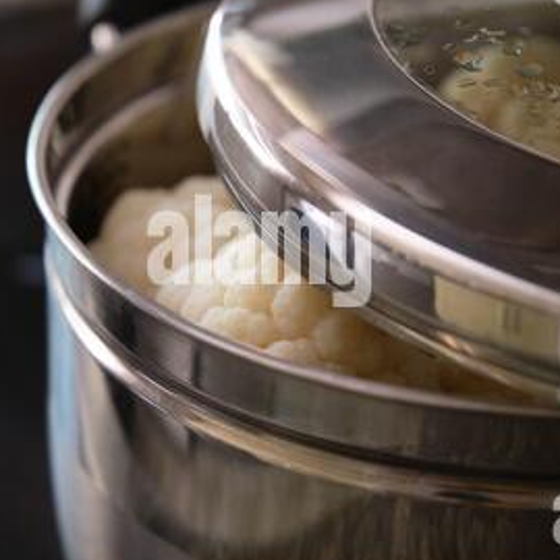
The steamed cauliflower @ (258,301) appears at a camera distance of 547 mm.
Of the surface at (110,137) and the surface at (274,295), the one sitting further away is the surface at (110,137).
The camera's distance to the surface at (216,119) comes out to 539 mm.
Relative to the camera, the surface at (156,347) sits at a depth of 512 mm.
A straight line from the surface at (274,295) to the steamed cauliflower @ (258,301) would be 5 mm long.
